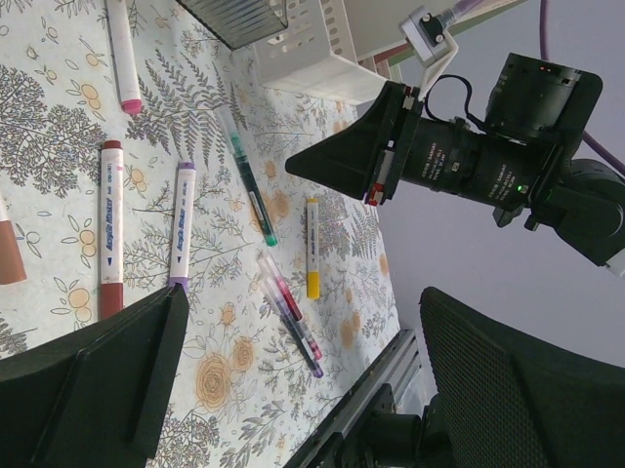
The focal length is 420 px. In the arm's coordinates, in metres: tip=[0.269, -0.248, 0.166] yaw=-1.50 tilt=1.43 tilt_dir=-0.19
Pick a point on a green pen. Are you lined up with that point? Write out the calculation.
Green pen: at (223, 112)
Spot straight below the gripper: (44, 330)
Offset right in the picture ≈ 0.113 m
Offset up in the picture ≈ 0.224 m
Picture right, in the arm's axes = (cos(yaw), sin(yaw)) = (cos(-1.50), sin(-1.50)) = (0.071, -0.997)
Picture up, in the arm's axes = (-sin(yaw), cos(yaw)) = (0.997, 0.071)
Move = offset right × picture right + offset up × picture up = 0.113 × (0.071, -0.997) + 0.224 × (0.997, 0.071) = (0.231, -0.097) m
Goal = tip + move = (0.269, -0.248) + (0.231, -0.097) = (0.500, -0.345) m
Distance to move = √(0.231² + (-0.097)²) = 0.251 m
Lined up (within 0.02 m)? 0.251 ≥ 0.02, so no
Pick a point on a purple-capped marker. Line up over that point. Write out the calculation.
Purple-capped marker: at (185, 184)
Spot straight below the gripper: (44, 330)
Offset right in the picture ≈ 0.074 m
Offset up in the picture ≈ 0.122 m
Picture right, in the arm's axes = (cos(yaw), sin(yaw)) = (cos(-1.50), sin(-1.50)) = (0.071, -0.997)
Picture up, in the arm's axes = (-sin(yaw), cos(yaw)) = (0.997, 0.071)
Move = offset right × picture right + offset up × picture up = 0.074 × (0.071, -0.997) + 0.122 × (0.997, 0.071) = (0.127, -0.065) m
Goal = tip + move = (0.269, -0.248) + (0.127, -0.065) = (0.396, -0.313) m
Distance to move = √(0.127² + (-0.065)²) = 0.143 m
Lined up already (within 0.02 m)? 0.143 ≥ 0.02, so no
